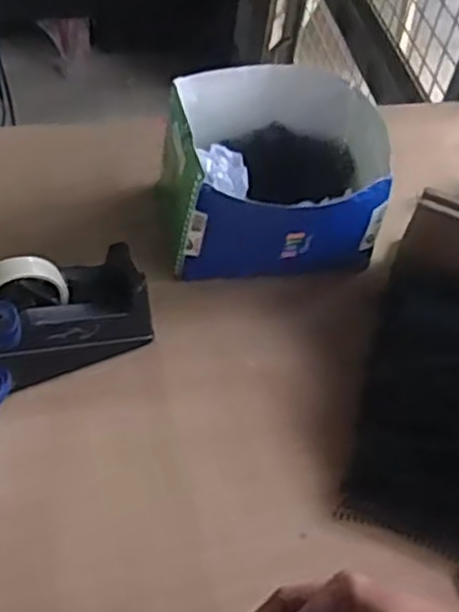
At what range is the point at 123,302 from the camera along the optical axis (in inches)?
26.30

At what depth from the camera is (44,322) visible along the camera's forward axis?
630 mm

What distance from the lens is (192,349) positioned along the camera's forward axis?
742mm

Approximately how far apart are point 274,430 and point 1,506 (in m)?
0.258

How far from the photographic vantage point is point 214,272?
2.509 feet

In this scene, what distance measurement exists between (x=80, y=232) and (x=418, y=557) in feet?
1.561

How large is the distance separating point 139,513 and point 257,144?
470mm

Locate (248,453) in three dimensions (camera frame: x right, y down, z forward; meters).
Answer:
(0.017, 0.138, 0.682)

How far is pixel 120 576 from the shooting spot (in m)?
0.598

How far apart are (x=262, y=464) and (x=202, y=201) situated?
0.255 meters

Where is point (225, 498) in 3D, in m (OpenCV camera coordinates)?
(-0.004, 0.171, 0.645)

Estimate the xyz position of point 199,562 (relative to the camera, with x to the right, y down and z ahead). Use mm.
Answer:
(-26, 217, 613)

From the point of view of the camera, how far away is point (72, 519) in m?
0.619

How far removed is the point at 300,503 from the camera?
25.70 inches

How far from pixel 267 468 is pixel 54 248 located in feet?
1.094

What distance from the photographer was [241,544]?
62.1cm

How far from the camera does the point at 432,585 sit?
0.617 metres

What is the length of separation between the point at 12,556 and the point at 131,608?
0.109m
